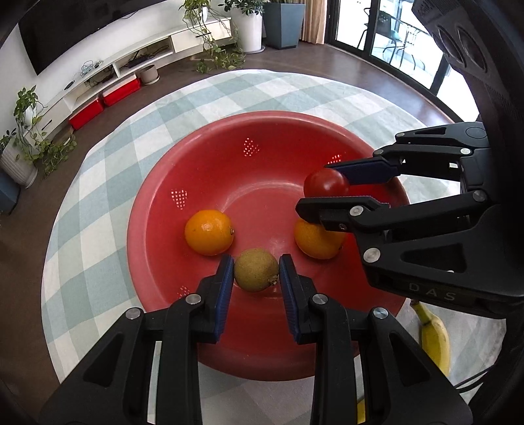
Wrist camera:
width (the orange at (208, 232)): 4 cm
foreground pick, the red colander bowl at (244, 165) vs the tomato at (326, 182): the tomato
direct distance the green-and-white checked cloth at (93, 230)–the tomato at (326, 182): 24 cm
